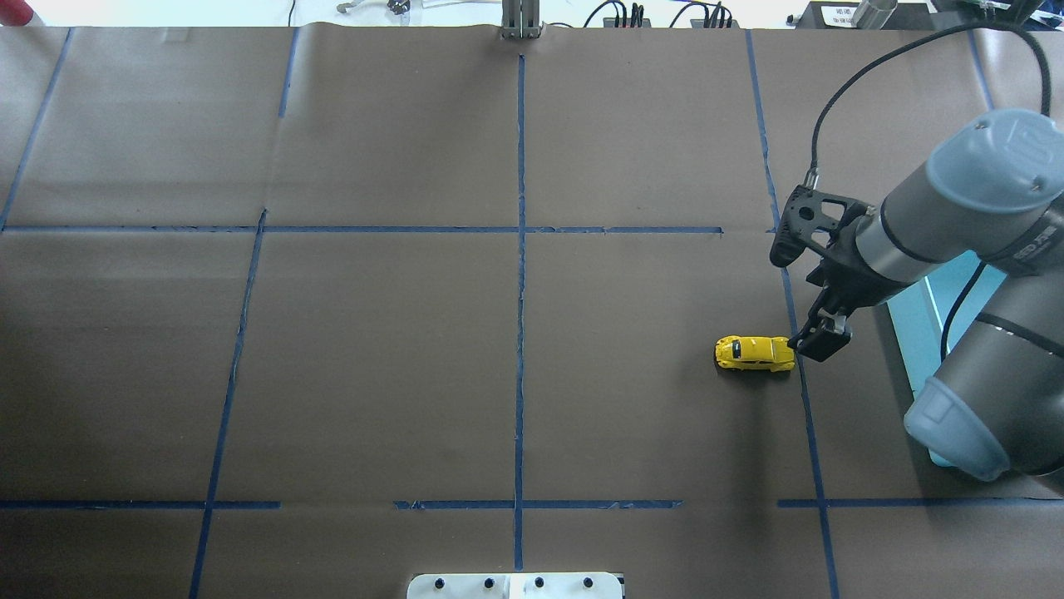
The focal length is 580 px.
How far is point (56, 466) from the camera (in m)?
0.76
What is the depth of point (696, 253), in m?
0.89
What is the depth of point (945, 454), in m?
0.44
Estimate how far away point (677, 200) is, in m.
0.92
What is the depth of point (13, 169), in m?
0.93
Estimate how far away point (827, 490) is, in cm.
76.5
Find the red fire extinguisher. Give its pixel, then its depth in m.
(12, 12), 1.141 m
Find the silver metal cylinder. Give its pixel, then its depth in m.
(869, 14), 1.079 m
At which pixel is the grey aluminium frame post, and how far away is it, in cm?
(520, 19), 99.1 cm
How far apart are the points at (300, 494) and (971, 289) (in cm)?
80.8
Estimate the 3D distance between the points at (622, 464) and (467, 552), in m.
0.23
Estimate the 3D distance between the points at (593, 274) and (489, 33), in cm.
49.1
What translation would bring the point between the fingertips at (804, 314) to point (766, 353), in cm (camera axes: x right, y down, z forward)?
-0.6, 5.7, 9.7
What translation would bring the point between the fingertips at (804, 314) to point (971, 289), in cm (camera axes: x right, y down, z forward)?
11.3, -2.8, -11.6
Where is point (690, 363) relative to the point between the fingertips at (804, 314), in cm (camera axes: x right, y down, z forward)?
-10.1, 7.3, 12.9
